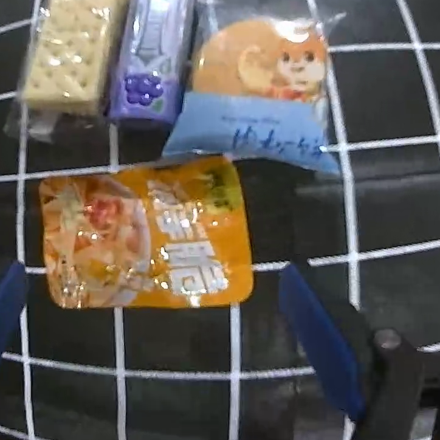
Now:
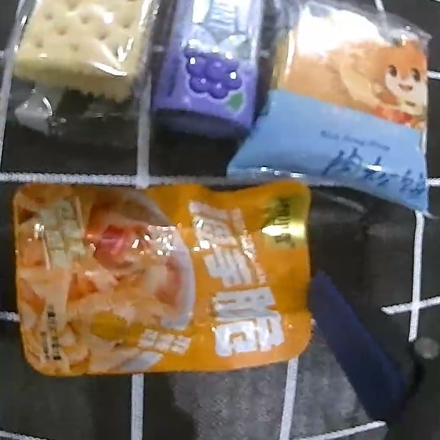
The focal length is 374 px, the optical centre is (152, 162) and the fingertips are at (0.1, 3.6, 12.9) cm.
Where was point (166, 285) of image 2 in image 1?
[132, 238]
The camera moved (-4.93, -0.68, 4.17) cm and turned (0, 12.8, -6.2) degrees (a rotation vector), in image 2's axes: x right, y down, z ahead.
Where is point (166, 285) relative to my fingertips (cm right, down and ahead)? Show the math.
Same point in image 1: (132, 238)
Lens distortion: small
Corrected for the turn = (132, 238) rotated by (0, -12.8, 6.2) degrees = (37, 234)
Disparity in x = 37 - 166 = -129 px
Pixels from centre = 37 - 152 = -115 px
Depth = (focal length × move right - pixels from centre × move ahead) / disparity = (374 × (-4.93) - (-115) × 4.17) / (-129) = (-1843.82 - (-479.55)) / (-129) = -1364.27 / (-129) = 10.6 cm
Right of the camera = (x - centre x) × depth / focal length = (166 - 152) × 10.6 / 374 = 0.4 cm
Down from the camera = (y - centre y) × depth / focal length = (285 - 162) × 10.6 / 374 = 3.5 cm
Offset = (right, down, depth) - fingertips = (0.4, 3.5, 10.6) - (0.1, 3.6, 12.9) = (0.3, -0.1, -2.3) cm
Between the fingers? yes
